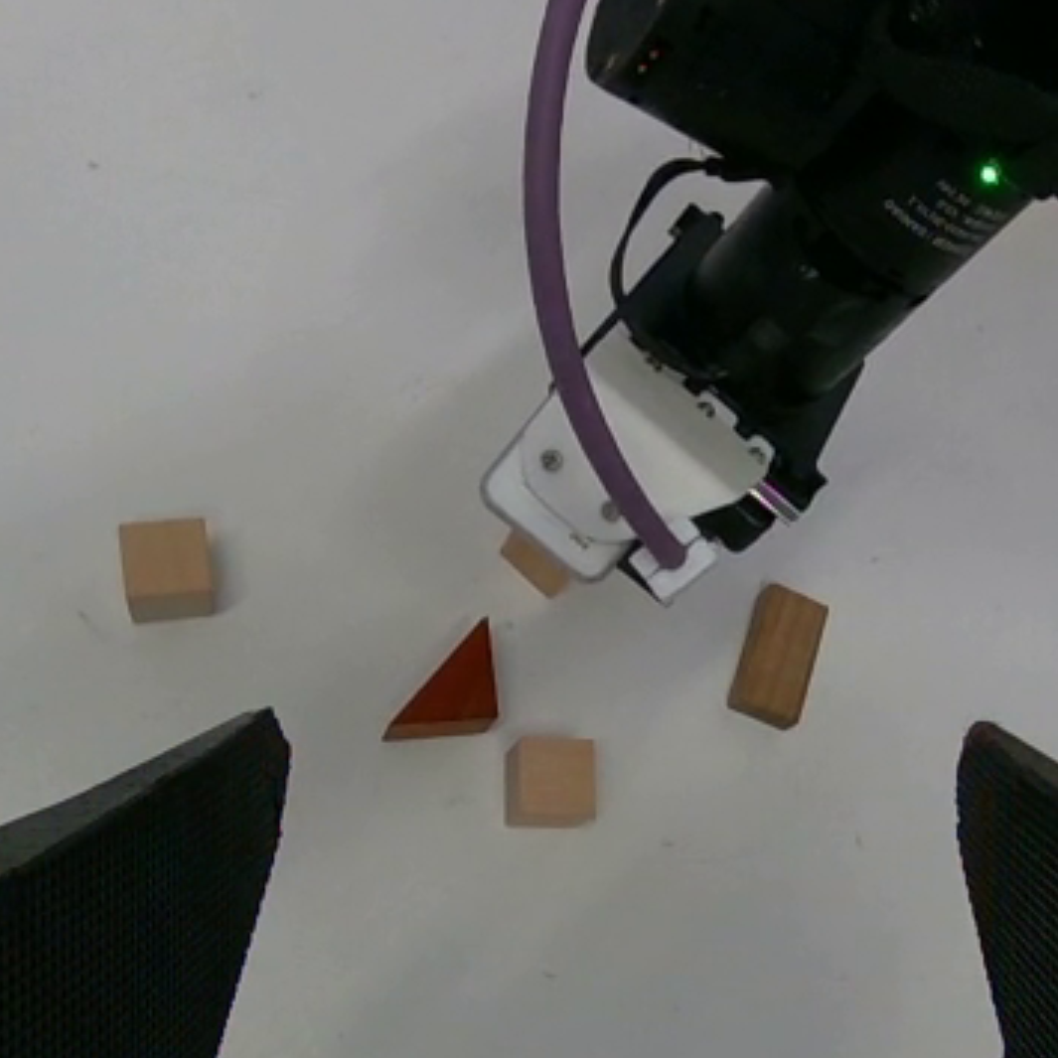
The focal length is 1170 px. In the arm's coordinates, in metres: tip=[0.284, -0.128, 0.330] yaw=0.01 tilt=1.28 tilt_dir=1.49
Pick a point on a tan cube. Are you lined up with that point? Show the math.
Tan cube: pixel (165, 555)
Spot straight below the gripper: (384, 954)
Error right in the image ≈ -0.096 m
Error up in the image ≈ 0.135 m
Image right, in the arm's axes = (cos(yaw), sin(yaw)) = (cos(0.01), sin(0.01)) = (1.000, 0.010)
Image up, in the arm's axes = (-sin(yaw), cos(yaw)) = (-0.010, 1.000)
Move = error right × image right + error up × image up = -0.096 × (1.000, 0.010) + 0.135 × (-0.010, 1.000) = (-0.097, 0.134) m
Target = tip + move = (0.284, -0.128) + (-0.097, 0.134) = (0.187, 0.006) m
Length of the move = √((-0.097)² + 0.134²) = 0.165 m
Lined up (within 0.02 m)? 0.165 ≥ 0.02, so no
